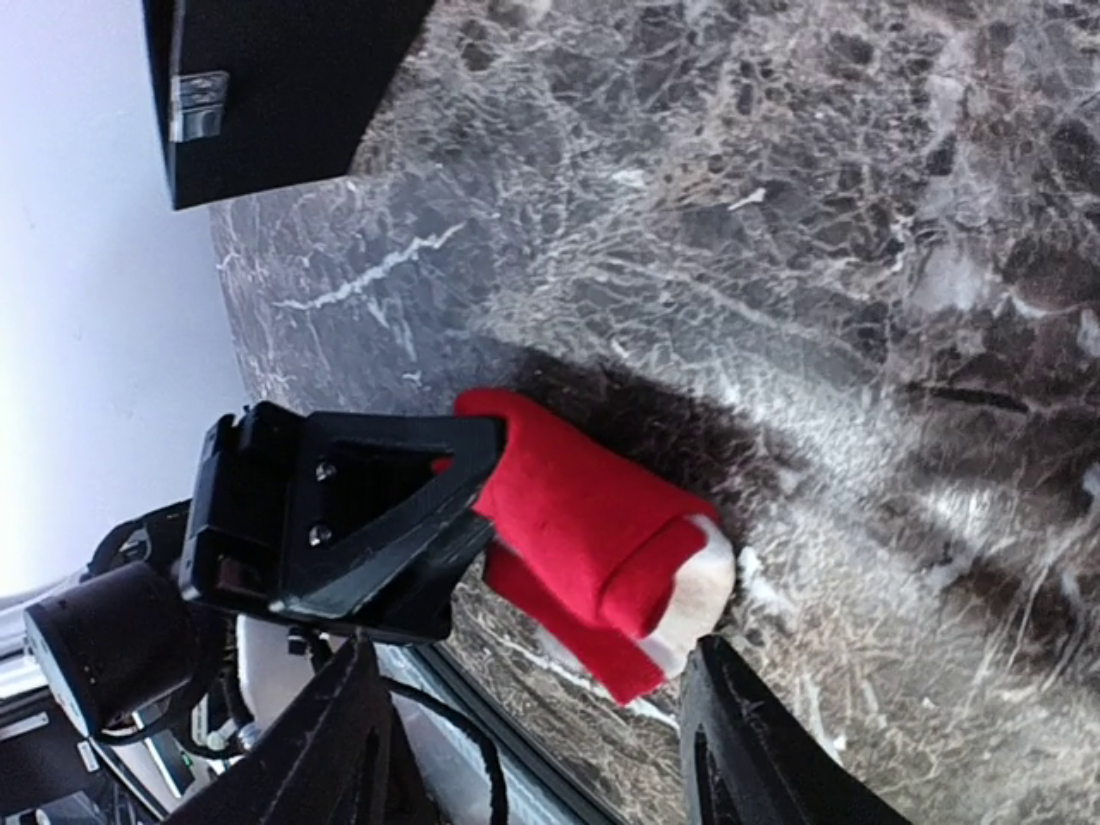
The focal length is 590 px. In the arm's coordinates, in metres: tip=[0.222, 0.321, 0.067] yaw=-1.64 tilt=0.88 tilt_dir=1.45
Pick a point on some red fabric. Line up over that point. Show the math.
Red fabric: at (597, 533)
Going straight down, the gripper lands at: (699, 598)
Gap right in the image ≈ -0.017 m
Gap up in the image ≈ 0.016 m
Image right, in the arm's axes = (cos(yaw), sin(yaw)) = (cos(-1.64), sin(-1.64)) = (-0.069, -0.998)
Image up, in the arm's axes = (-sin(yaw), cos(yaw)) = (0.998, -0.069)
Move = gap right × image right + gap up × image up = -0.017 × (-0.069, -0.998) + 0.016 × (0.998, -0.069) = (0.017, 0.016) m
New position = tip + move = (0.222, 0.321) + (0.017, 0.016) = (0.239, 0.337) m
Length of the move = √(0.017² + 0.016²) = 0.023 m
Lined up already (within 0.02 m)? 0.023 ≥ 0.02, so no
